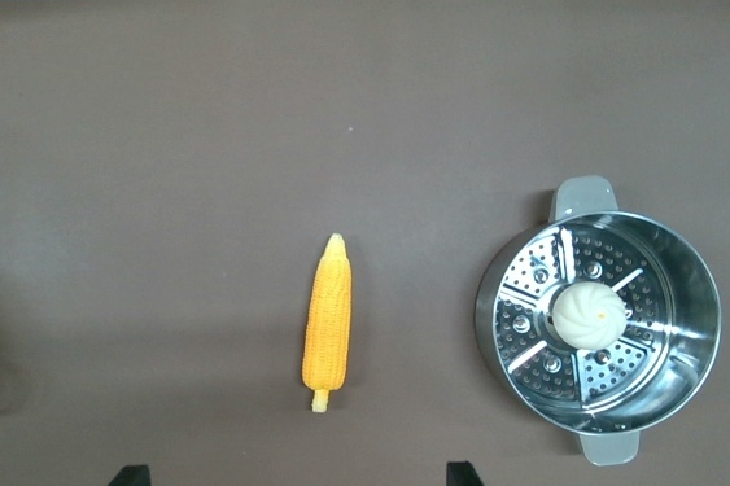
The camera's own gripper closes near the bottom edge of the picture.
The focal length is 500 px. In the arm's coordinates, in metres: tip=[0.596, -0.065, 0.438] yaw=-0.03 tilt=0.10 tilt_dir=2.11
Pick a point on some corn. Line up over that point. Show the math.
Corn: pixel (331, 328)
Going straight down, the gripper lands at: (340, 328)
Gap right in the picture ≈ -0.010 m
Gap up in the picture ≈ 0.001 m
Picture right, in the arm's axes = (cos(yaw), sin(yaw)) = (cos(-0.03), sin(-0.03)) = (1.000, -0.030)
Picture up, in the arm's axes = (-sin(yaw), cos(yaw)) = (0.030, 1.000)
Move = gap right · picture right + gap up · picture up = -0.010 · (1.000, -0.030) + 0.001 · (0.030, 1.000) = (-0.010, 0.001) m
New position = tip + move = (0.596, -0.065) + (-0.010, 0.001) = (0.586, -0.064) m
Distance to move = √((-0.010)² + 0.001²) = 0.010 m
Lined up before moving (within 0.02 m)? 0.010 < 0.02, so yes
